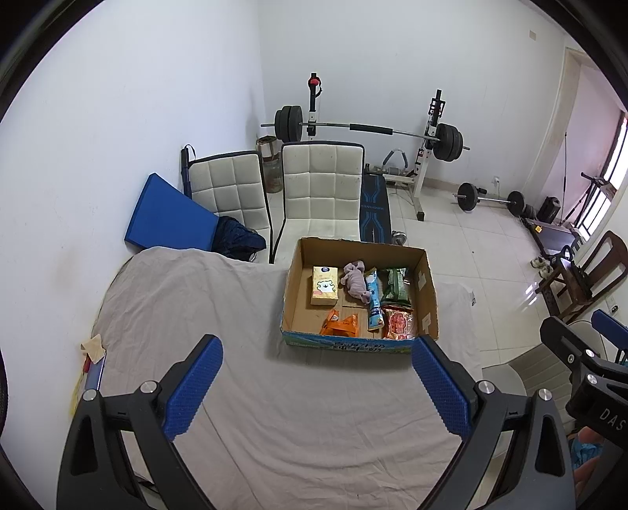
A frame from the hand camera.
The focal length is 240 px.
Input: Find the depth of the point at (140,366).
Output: Approximately 46.8 centimetres.
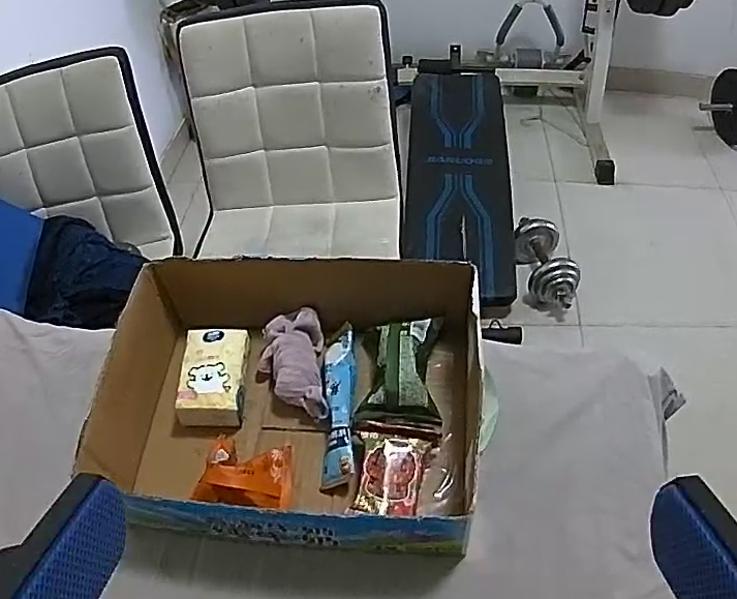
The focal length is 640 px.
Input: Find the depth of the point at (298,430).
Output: Approximately 60.4 centimetres.
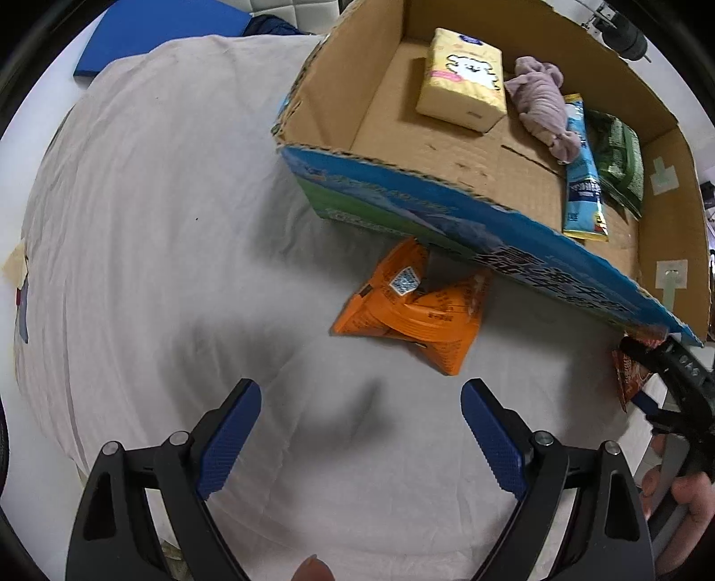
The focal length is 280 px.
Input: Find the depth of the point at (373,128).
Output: Approximately 18.1 centimetres.
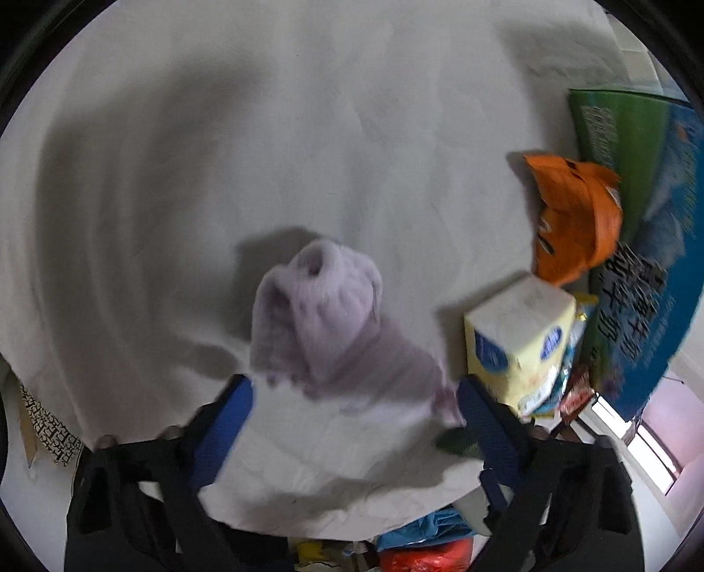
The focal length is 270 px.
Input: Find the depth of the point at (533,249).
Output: Approximately 14.3 centimetres.
